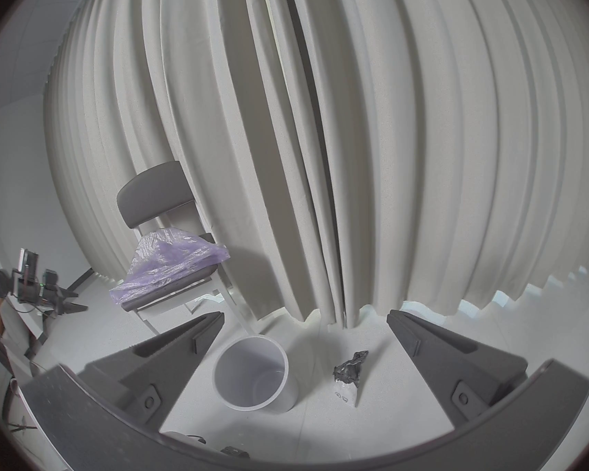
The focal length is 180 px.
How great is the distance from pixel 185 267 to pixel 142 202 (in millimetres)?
438

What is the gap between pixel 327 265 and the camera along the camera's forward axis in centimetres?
54.1

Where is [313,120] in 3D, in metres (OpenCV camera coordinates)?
(0.041, -0.259, 0.352)

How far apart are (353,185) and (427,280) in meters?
0.49

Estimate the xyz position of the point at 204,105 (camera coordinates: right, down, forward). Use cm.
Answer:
(-28.4, -39.5, 43.4)

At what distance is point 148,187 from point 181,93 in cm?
45.1

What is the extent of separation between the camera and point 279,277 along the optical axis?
684 millimetres

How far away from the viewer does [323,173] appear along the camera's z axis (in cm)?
40.3

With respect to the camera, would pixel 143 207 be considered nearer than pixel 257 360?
No

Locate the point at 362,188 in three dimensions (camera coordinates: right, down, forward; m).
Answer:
(0.191, -0.131, 0.465)

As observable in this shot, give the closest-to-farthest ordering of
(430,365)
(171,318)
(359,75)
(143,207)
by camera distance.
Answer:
(430,365)
(359,75)
(143,207)
(171,318)

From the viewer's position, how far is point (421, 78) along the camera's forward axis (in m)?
0.27

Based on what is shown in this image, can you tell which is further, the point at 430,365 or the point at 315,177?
the point at 315,177

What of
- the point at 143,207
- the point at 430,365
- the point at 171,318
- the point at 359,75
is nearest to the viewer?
the point at 430,365

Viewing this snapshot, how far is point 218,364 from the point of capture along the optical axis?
0.44m

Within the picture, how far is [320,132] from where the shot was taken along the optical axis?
0.38 m

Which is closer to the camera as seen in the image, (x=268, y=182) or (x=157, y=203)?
(x=268, y=182)

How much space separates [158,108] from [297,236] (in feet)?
2.83

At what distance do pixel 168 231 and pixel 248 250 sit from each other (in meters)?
0.33

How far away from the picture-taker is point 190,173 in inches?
19.43

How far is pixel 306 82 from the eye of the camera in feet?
1.03

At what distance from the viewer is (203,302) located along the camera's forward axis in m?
1.03

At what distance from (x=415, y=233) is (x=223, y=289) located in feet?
2.18
